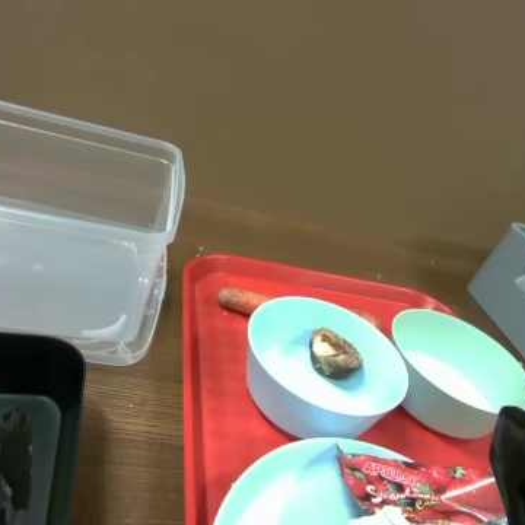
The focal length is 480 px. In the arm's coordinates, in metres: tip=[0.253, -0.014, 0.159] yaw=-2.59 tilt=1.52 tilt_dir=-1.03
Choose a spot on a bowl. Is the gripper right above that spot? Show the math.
Bowl: at (318, 407)
Where the gripper would land: below the image
Error right in the image ≈ 0.074 m
Error up in the image ≈ 0.143 m
Image right, in the arm's axes = (cos(yaw), sin(yaw)) = (cos(-2.59), sin(-2.59)) = (-0.852, -0.524)
Image up, in the arm's axes = (-sin(yaw), cos(yaw)) = (0.524, -0.852)
Move = error right · image right + error up · image up = 0.074 · (-0.852, -0.524) + 0.143 · (0.524, -0.852) = (0.012, -0.161) m
Target = tip + move = (0.253, -0.014) + (0.012, -0.161) = (0.265, -0.175) m
Distance to move = √(0.012² + (-0.161)²) = 0.161 m
Lined up (within 0.02 m)? 0.161 ≥ 0.02, so no
